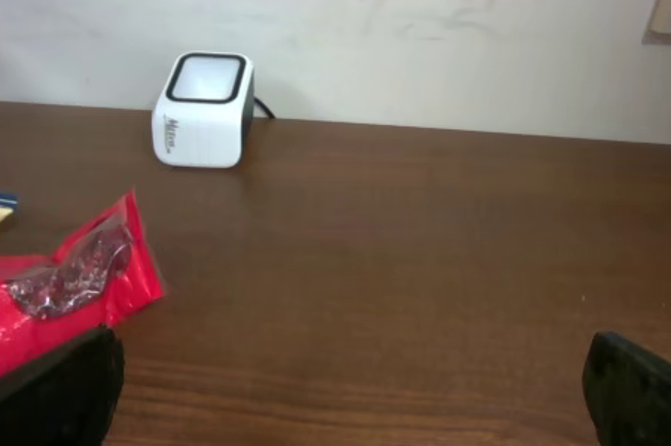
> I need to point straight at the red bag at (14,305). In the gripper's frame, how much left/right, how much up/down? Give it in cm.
Left 19.5cm; down 11.0cm.
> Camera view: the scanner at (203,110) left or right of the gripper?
Left.
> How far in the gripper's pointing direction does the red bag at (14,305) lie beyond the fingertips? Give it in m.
0.146m.
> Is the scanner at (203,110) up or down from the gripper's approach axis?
Down.
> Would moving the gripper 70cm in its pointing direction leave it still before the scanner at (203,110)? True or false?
False.
